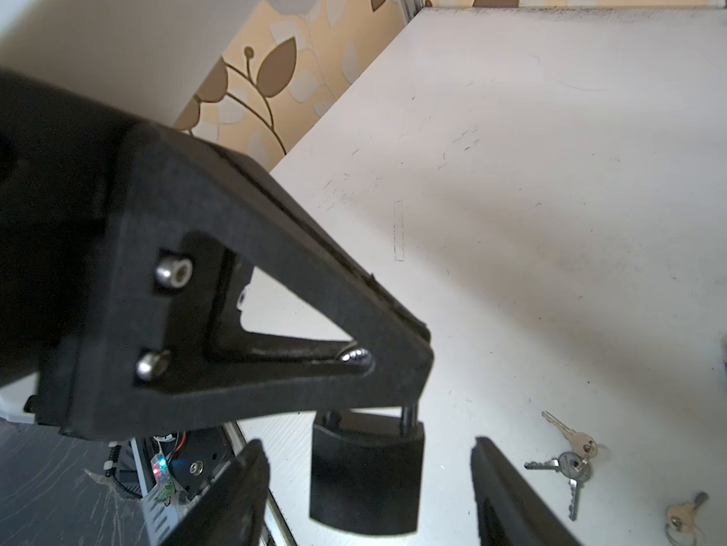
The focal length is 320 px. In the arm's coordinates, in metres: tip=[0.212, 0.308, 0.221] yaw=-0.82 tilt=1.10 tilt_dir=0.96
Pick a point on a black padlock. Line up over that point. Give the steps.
Black padlock: pixel (366, 475)
Going straight down, the gripper lands at: (366, 455)
Offset right in the picture ≈ 0.002 m
Offset up in the picture ≈ -0.005 m
Picture right, in the arm's axes = (cos(yaw), sin(yaw)) = (cos(-0.82), sin(-0.82)) = (0.682, -0.731)
Picture up, in the arm's axes = (-sin(yaw), cos(yaw)) = (0.731, 0.682)
Move = offset right × picture right + offset up × picture up = 0.002 × (0.682, -0.731) + (-0.005) × (0.731, 0.682) = (-0.002, -0.005) m
Target = tip + move = (0.212, 0.308) + (-0.002, -0.005) = (0.210, 0.303) m
Length of the move = √((-0.002)² + (-0.005)²) = 0.005 m
Already lined up (within 0.02 m)? 0.005 < 0.02, so yes
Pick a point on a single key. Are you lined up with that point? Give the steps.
Single key: pixel (682, 515)
Going straight down, the gripper lands at: (366, 455)
Offset right in the picture ≈ 0.130 m
Offset up in the picture ≈ -0.017 m
Picture right, in the arm's axes = (cos(yaw), sin(yaw)) = (cos(-0.82), sin(-0.82)) = (0.682, -0.731)
Picture up, in the arm's axes = (-sin(yaw), cos(yaw)) = (0.731, 0.682)
Move = offset right × picture right + offset up × picture up = 0.130 × (0.682, -0.731) + (-0.017) × (0.731, 0.682) = (0.076, -0.107) m
Target = tip + move = (0.212, 0.308) + (0.076, -0.107) = (0.288, 0.201) m
Length of the move = √(0.076² + (-0.107)²) = 0.131 m
Lined up (within 0.02 m)? 0.131 ≥ 0.02, so no
